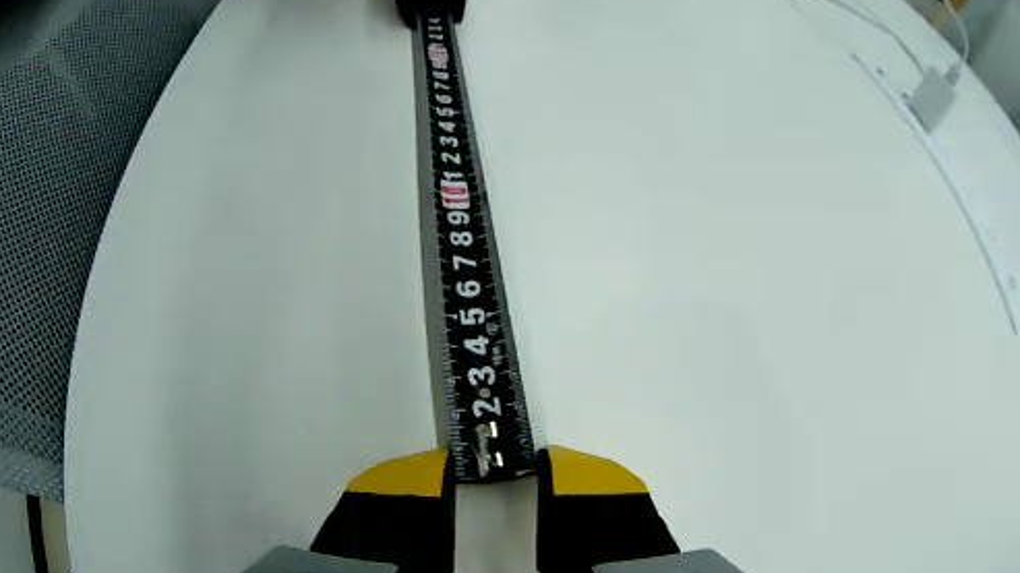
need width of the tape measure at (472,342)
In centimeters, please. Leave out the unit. 2.5
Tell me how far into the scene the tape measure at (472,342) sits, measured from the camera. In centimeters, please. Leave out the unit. 13.7
